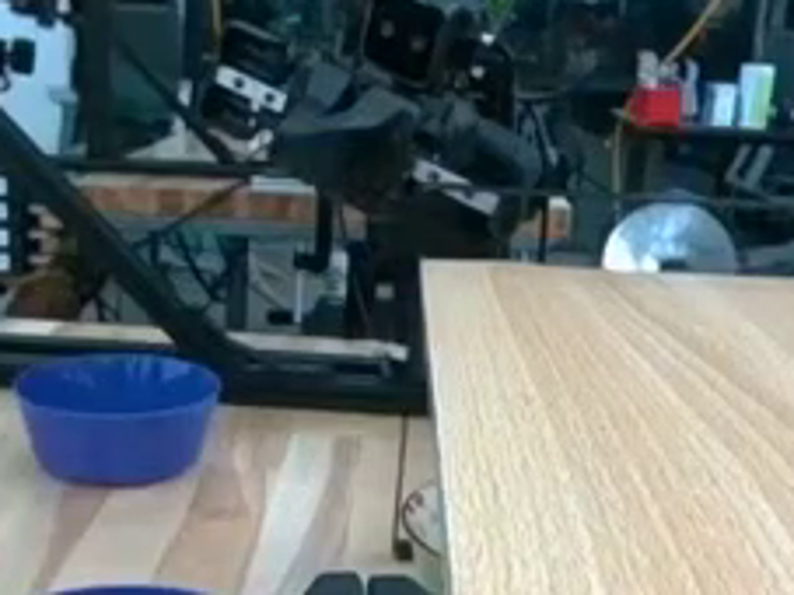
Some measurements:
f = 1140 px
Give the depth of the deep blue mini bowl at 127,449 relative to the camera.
The camera is 62.2 cm from the deep blue mini bowl at 127,449.

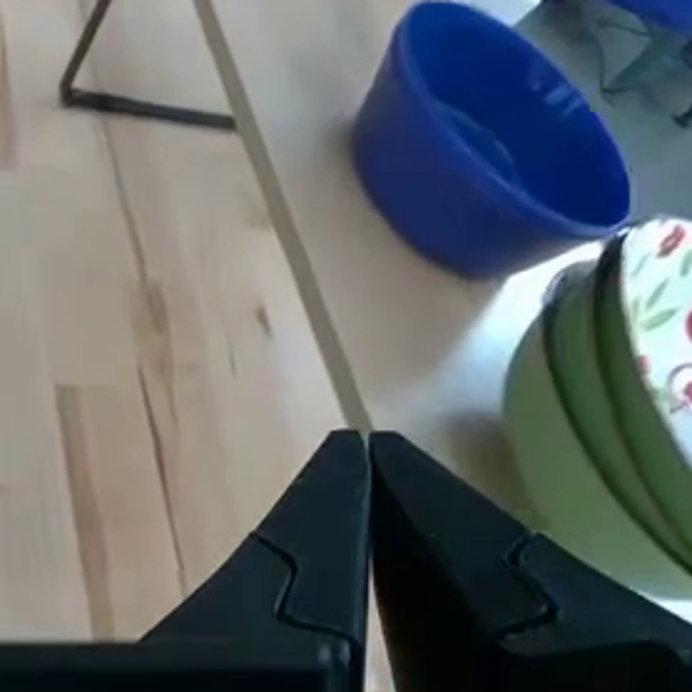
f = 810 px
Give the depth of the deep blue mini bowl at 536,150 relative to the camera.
The camera is 36.6 cm from the deep blue mini bowl at 536,150.

